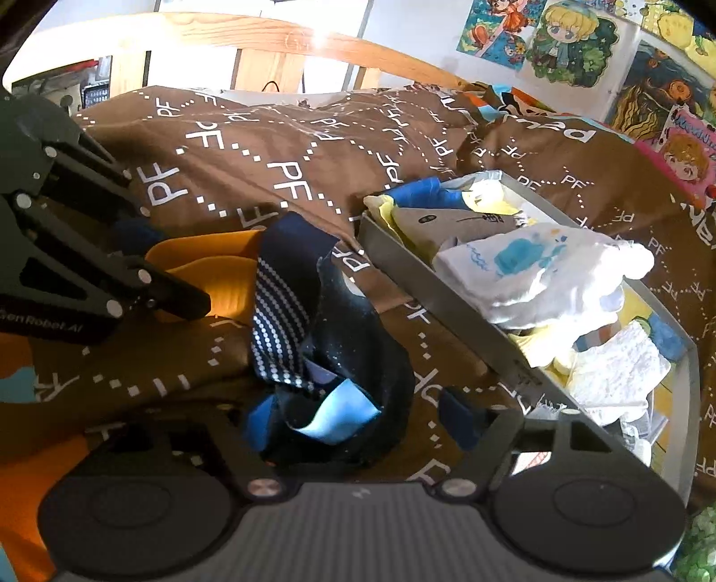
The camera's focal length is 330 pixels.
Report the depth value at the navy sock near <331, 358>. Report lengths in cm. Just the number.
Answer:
14.2
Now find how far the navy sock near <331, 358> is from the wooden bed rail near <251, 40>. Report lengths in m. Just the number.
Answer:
0.473
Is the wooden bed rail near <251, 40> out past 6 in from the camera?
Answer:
Yes.
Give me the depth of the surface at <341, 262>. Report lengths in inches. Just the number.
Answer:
9.4
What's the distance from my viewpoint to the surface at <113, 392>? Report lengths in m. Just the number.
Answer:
0.104
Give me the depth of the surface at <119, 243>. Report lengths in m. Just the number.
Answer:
0.131
